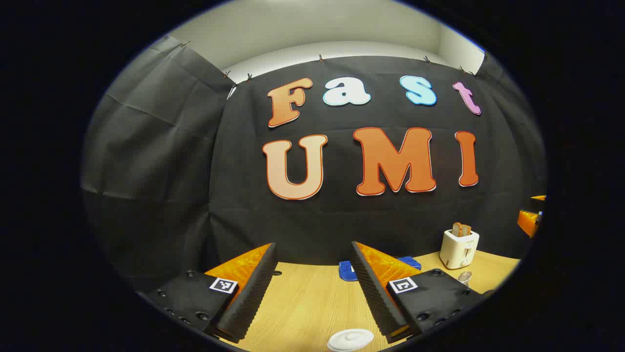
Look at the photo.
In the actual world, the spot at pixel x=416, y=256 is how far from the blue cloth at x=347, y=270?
Roughly 35.3 cm.
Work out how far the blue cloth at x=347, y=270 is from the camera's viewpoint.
56.4 cm from the camera.
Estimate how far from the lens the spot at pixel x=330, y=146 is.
Roughly 65.6 cm from the viewpoint.
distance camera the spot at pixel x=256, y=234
Looks like 71.2 cm.
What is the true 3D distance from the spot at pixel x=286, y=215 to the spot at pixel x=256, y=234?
It comes to 21.8 cm.
